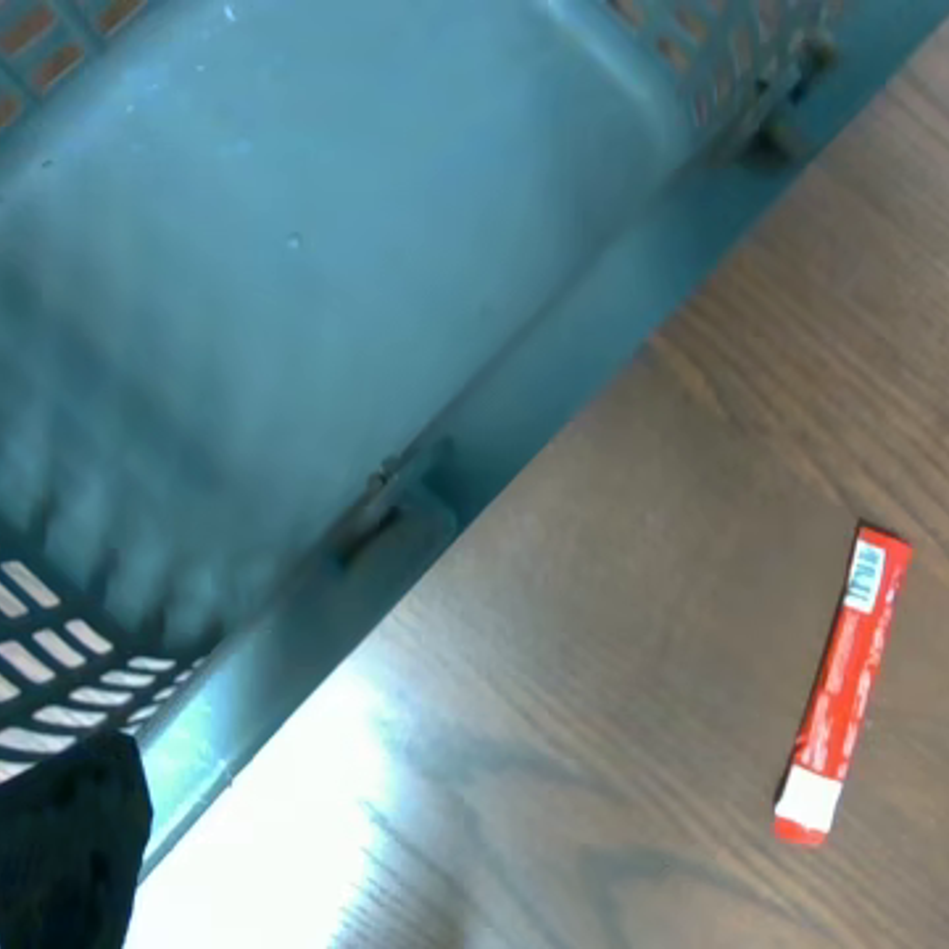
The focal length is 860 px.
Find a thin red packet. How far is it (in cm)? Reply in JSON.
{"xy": [826, 739], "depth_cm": 42.5}
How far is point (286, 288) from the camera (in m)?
0.41
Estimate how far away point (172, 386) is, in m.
0.41
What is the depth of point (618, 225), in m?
0.43
